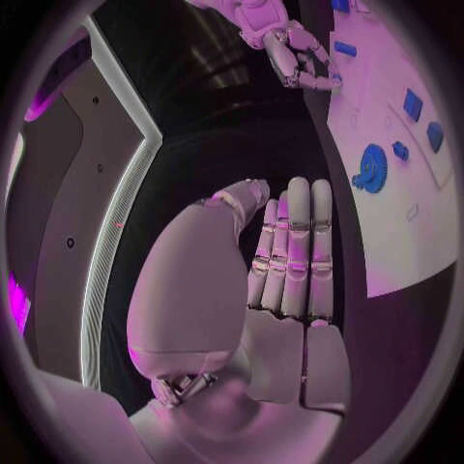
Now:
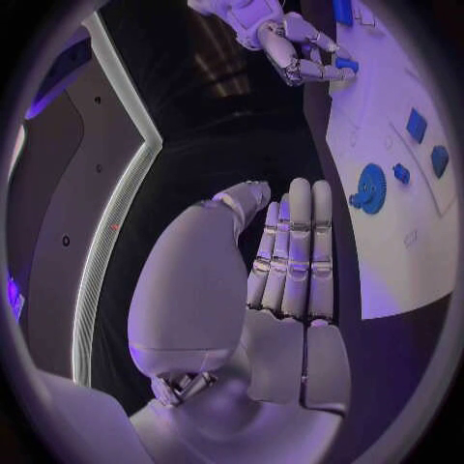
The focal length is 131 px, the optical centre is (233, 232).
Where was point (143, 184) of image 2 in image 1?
[145, 181]
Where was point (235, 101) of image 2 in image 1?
[234, 92]
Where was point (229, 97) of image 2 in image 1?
[228, 88]
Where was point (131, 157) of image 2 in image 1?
[132, 155]
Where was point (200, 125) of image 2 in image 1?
[199, 118]
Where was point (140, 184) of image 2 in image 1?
[142, 181]
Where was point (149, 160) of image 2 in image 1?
[149, 157]
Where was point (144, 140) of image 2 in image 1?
[144, 137]
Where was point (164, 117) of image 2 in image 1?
[163, 113]
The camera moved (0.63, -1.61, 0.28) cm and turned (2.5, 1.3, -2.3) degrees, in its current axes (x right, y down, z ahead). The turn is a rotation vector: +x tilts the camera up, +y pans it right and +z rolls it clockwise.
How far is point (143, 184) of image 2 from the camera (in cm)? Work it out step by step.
Same point in image 1: (145, 181)
Lens distortion: too large to triangulate
Estimated depth ~ 139.6 cm
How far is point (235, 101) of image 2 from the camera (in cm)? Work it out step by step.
Same point in image 1: (234, 92)
Lens distortion: small
Corrected for the turn = (234, 92) rotated by (-2.5, -1.3, 2.3) degrees = (236, 104)
Parallax in y = 104 - 101 = 3 px, too small to triangulate
Estimated depth ~ 101.4 cm
